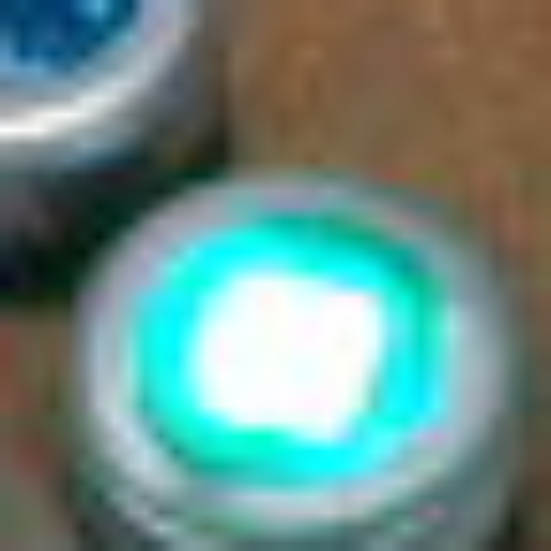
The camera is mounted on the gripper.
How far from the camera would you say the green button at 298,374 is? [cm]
22 centimetres

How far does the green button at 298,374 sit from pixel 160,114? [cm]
5 centimetres

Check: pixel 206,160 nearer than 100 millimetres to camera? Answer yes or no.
no

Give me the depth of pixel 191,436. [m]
0.22 metres

